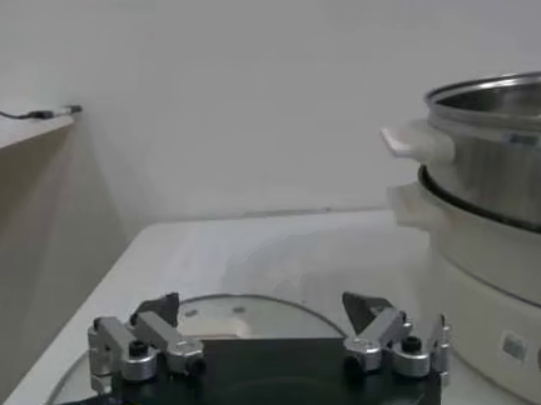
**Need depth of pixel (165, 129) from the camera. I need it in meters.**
Approximately 0.695 meters

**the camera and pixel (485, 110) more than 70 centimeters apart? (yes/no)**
No

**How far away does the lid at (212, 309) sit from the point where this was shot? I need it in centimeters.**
Approximately 45.1 centimeters

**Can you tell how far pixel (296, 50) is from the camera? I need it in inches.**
Approximately 25.3 inches

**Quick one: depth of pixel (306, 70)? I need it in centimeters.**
Approximately 65.0 centimeters

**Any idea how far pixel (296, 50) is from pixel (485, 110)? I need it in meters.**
Approximately 0.305 meters

